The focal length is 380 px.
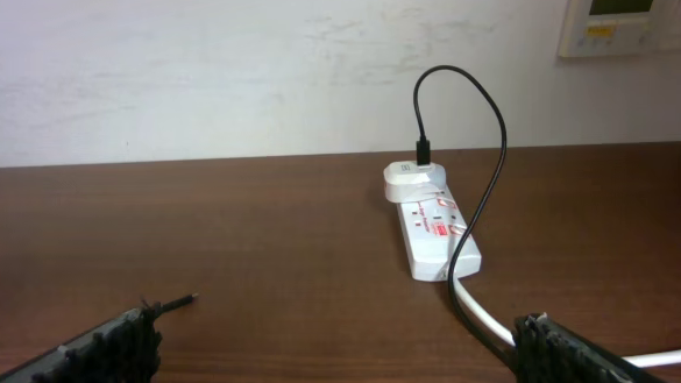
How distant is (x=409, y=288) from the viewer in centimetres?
34.9

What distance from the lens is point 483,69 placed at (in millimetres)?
561

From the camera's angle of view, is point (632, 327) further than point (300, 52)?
No

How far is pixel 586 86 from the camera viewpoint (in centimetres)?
57.1

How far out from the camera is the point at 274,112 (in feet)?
1.956

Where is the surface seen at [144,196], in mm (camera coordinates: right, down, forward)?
(-277, 7, 531)

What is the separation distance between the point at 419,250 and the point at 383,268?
42mm

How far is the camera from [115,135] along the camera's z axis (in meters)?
0.617

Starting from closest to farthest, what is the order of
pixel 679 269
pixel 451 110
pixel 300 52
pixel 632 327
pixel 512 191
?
pixel 632 327 < pixel 679 269 < pixel 512 191 < pixel 300 52 < pixel 451 110

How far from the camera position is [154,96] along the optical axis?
585 mm

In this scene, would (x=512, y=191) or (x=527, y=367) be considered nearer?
(x=527, y=367)

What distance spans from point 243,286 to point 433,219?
0.203 meters

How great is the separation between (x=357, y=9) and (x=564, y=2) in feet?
0.927

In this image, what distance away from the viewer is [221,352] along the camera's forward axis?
0.971ft

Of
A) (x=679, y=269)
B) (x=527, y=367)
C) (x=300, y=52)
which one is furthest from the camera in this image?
(x=300, y=52)

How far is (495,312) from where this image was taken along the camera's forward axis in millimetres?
318

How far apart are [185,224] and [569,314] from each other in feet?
1.355

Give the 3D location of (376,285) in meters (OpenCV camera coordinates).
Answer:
(0.034, 0.088, 0.354)

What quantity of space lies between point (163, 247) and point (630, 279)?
1.546 feet

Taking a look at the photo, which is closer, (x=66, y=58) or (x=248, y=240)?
(x=248, y=240)

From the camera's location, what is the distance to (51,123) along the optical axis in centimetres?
60.8

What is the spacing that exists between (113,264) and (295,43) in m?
0.372

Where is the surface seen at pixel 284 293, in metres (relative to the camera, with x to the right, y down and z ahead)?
(-0.052, 0.095, 0.350)
